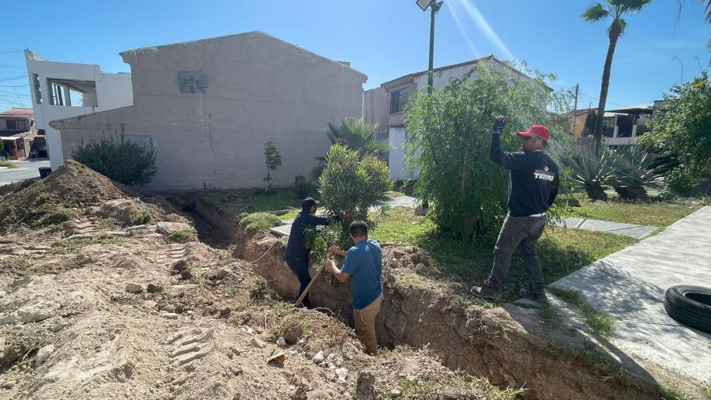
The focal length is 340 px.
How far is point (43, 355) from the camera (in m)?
2.963
